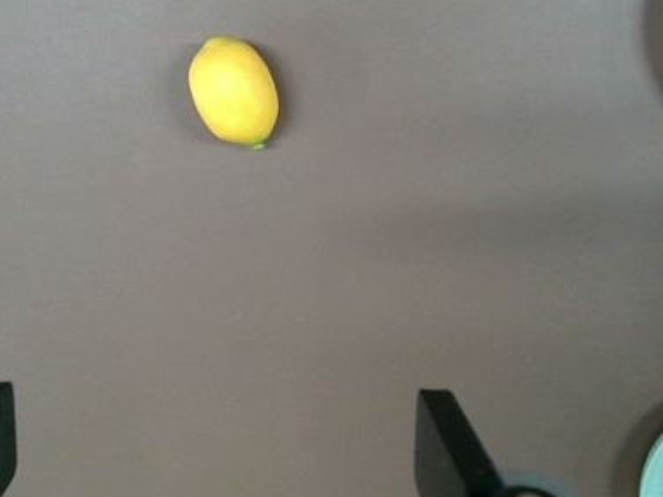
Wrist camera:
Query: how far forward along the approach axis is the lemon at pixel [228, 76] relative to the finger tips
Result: 14.1 in
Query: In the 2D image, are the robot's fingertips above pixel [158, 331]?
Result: no
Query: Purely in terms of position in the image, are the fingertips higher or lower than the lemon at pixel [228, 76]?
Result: lower
